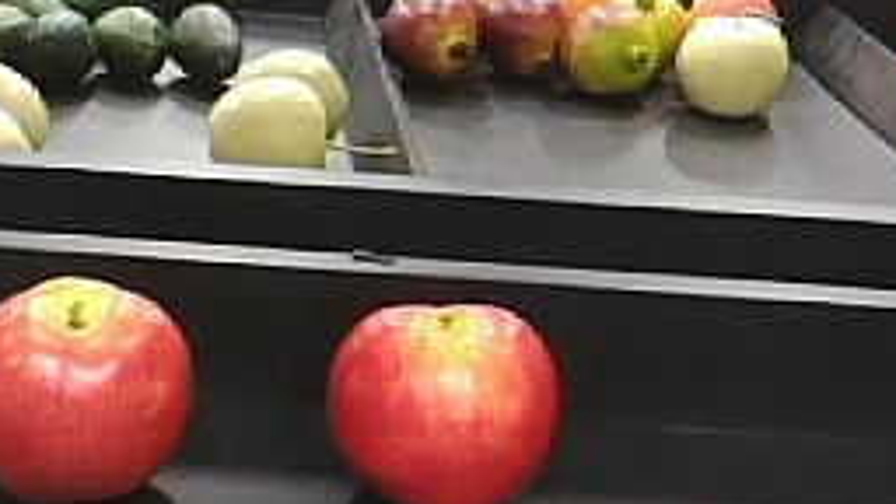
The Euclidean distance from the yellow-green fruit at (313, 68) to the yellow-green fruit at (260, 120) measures 97 mm.
